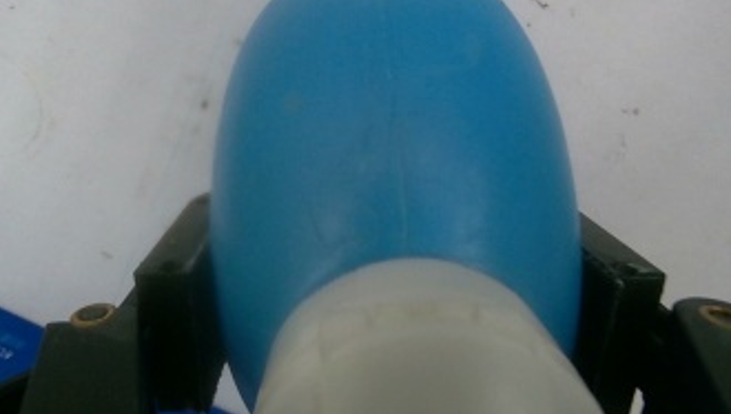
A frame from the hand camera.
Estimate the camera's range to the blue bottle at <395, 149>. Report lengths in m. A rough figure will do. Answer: Looks like 0.07 m.
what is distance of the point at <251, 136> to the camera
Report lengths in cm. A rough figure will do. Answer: Depth: 8 cm.
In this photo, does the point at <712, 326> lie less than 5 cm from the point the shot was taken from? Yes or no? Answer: No.
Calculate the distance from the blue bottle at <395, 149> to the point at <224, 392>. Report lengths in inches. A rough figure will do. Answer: Looks like 9 in.
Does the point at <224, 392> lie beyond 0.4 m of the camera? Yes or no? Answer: No.
